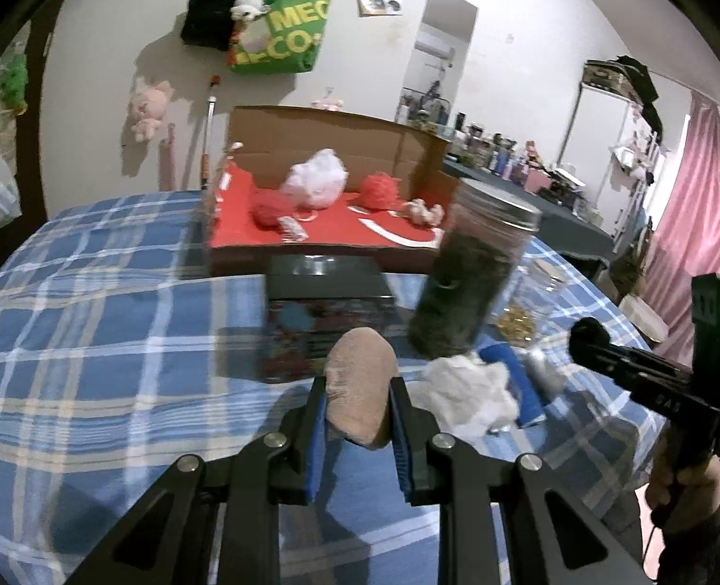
- Which is closest to the camera between the white soft toy located at (467,393) and the red floor located at (339,234)? Tell me briefly.
- Looks like the white soft toy.
- Which is further off, the beige soft pouch located at (360,386) or the black patterned tin located at (327,315)? Tell me briefly.
- The black patterned tin, by depth.
- Distance between point (433,181) and the beige soft pouch located at (360,386) please
In centimetres, please. Tell me briefly.
- roughly 48.0 cm
- how far away is point (231,382) from the camera in this shot
In centimetres, please. Answer in a sentence.
- I'd say 15.8 cm.
- Please report the distance between the lens and point (138,157). In centimetres, please. Tell me briefly.
- Roughly 89.5 cm.
